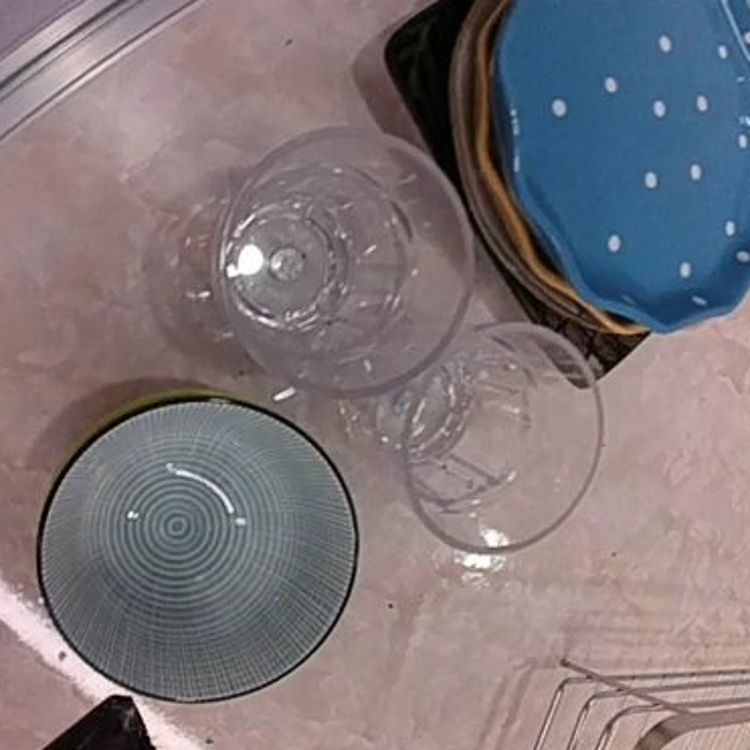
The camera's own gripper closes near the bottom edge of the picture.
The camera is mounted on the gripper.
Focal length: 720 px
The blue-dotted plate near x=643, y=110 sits 0.297 meters from the camera.
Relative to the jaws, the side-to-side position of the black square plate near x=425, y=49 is 0.007 meters left.
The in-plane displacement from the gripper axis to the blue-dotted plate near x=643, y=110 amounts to 0.091 meters right and 0.067 meters up.
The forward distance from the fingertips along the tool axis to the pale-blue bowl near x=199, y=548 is 0.137 meters.
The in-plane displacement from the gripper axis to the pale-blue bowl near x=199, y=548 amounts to 0.091 meters left and 0.079 meters down.
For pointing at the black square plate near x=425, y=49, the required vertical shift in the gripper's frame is up.
